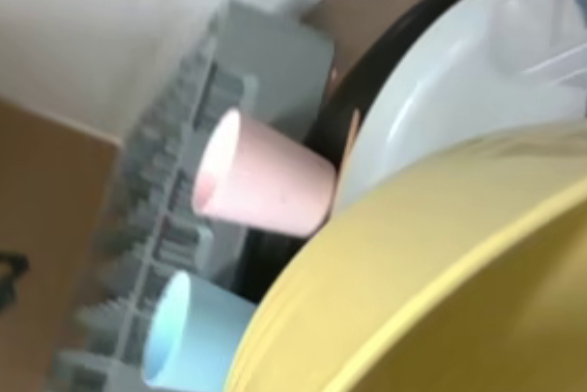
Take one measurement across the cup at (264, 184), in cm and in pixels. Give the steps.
Real size ≈ 6.5 cm
Endpoints: (251, 226), (281, 136)
Size in pixels = √((281 - 251)² + (226 - 136)²) = 95 px
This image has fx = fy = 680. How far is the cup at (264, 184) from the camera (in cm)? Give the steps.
Depth = focal length · real size / size in pixels = 680 · 6.5 / 95 = 46.5 cm
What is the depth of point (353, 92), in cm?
47.9
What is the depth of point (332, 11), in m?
0.626
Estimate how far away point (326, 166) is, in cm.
47.7
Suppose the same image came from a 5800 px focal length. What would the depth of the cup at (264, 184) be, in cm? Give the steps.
Depth = focal length · real size / size in pixels = 5800 · 6.5 / 95 = 396.8 cm
